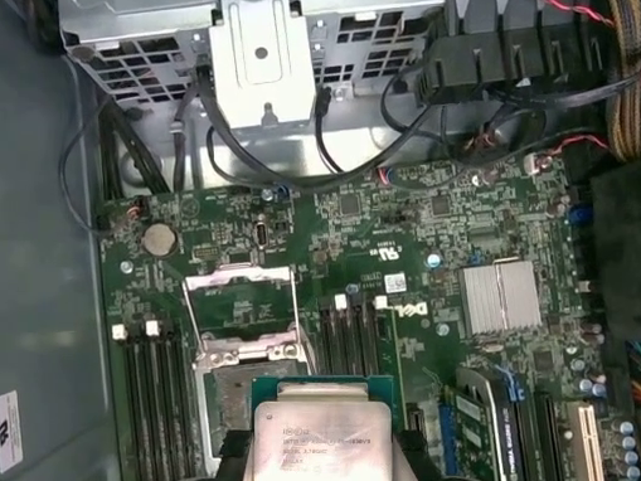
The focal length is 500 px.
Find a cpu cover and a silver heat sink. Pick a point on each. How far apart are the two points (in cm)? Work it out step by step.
Cpu cover: at (239, 277), depth ≈ 31.8 cm
Silver heat sink: at (501, 299), depth ≈ 30.9 cm
Difference in the image plane ≈ 16.4 cm
Depth difference = 31.8 − 30.9 = 0.9 cm
Straight-line distance = √(difference in the image plane² + depth difference²) = √(16.4² + 0.9²) = 16.4 cm
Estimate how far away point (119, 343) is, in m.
0.304
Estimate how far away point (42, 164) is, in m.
0.261
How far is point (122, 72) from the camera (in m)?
0.283
